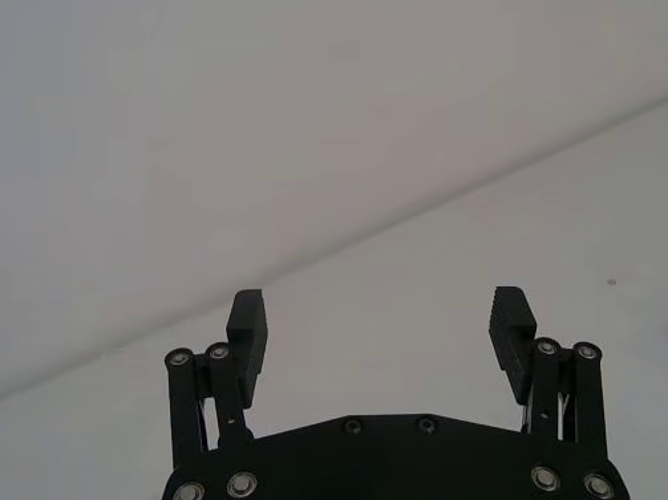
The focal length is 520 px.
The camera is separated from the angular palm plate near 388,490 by 9.7 cm.
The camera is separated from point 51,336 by 33.4 cm.
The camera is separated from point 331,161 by 39.0 cm.
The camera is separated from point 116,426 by 29.2 cm.
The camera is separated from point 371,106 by 38.8 cm.
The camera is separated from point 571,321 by 30.8 cm.
